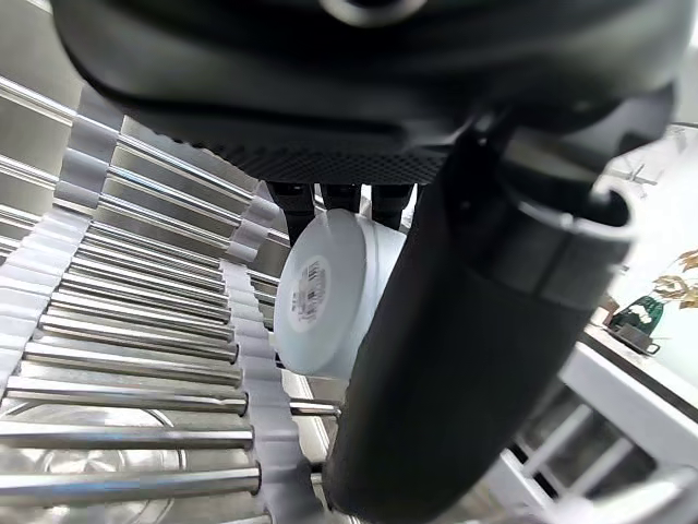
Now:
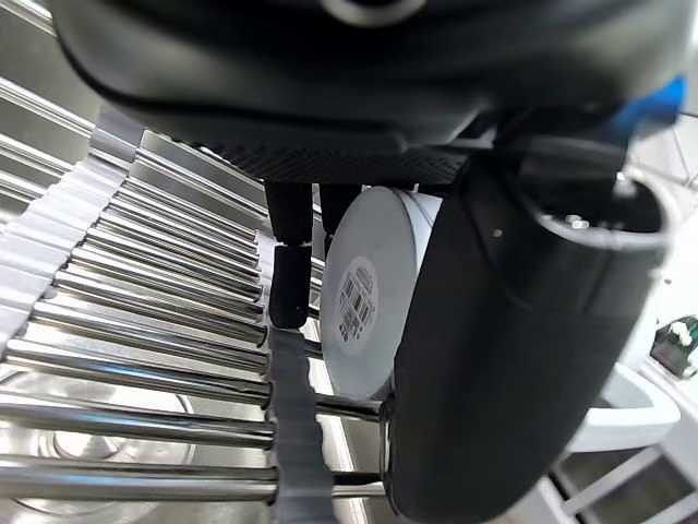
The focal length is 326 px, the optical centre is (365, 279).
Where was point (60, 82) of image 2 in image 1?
[28, 140]
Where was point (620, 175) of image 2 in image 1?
moved
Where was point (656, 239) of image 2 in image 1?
moved
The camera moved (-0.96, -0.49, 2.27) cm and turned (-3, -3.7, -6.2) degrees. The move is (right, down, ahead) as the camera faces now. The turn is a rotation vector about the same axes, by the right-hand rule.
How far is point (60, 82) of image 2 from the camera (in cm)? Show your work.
Same point in image 1: (28, 140)
Lens distortion: too large to triangulate
Depth by eye ≈ 20.1 cm
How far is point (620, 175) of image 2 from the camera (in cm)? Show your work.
Same point in image 1: it moved, so can't triangulate
Depth by eye ≈ 4.9 cm
